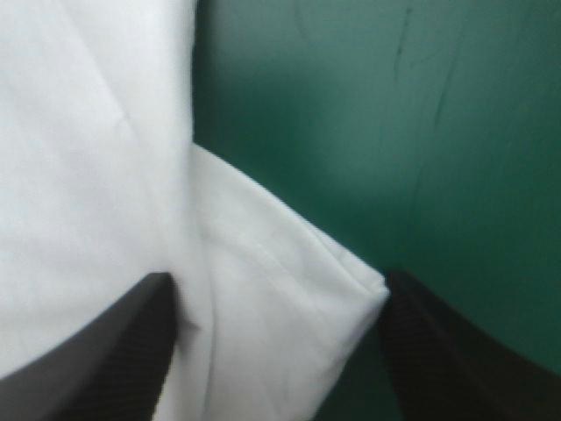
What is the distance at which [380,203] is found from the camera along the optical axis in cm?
11.2

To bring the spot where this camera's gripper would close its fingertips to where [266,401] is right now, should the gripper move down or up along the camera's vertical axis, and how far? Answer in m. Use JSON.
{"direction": "down", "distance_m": 0.029}

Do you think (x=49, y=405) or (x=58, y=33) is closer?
(x=49, y=405)

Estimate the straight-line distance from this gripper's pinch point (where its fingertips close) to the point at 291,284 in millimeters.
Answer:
7

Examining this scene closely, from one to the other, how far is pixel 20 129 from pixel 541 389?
0.12 m

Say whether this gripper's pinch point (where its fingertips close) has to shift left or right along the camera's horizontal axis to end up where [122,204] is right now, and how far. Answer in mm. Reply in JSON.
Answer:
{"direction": "left", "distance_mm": 41}

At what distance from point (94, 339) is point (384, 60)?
3.44 inches

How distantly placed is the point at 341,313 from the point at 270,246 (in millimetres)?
27

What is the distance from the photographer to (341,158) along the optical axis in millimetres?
110

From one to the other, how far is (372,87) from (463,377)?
6.6cm

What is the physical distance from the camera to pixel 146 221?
11.2cm

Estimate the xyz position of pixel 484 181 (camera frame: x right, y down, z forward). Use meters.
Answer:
(0.053, -0.002, 0.112)

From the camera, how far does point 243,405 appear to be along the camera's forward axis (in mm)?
125

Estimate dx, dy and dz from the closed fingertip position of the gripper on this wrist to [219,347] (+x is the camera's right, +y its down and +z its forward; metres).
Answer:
(-0.018, 0.013, 0.001)

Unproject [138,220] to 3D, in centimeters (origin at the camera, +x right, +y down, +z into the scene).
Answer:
(-3.6, 0.8, 11.2)

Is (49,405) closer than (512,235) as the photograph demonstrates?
Yes

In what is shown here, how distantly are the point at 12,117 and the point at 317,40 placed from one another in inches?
2.98

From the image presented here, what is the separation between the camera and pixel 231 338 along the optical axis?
0.12 metres

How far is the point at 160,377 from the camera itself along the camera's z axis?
108 millimetres

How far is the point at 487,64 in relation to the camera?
10.5 cm

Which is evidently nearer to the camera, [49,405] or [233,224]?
[49,405]

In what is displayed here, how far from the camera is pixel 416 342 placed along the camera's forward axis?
95 millimetres

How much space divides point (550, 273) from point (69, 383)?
4.61 inches

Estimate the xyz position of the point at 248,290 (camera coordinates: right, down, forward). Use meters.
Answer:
(-0.008, 0.027, 0.117)

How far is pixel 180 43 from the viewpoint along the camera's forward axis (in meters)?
0.10
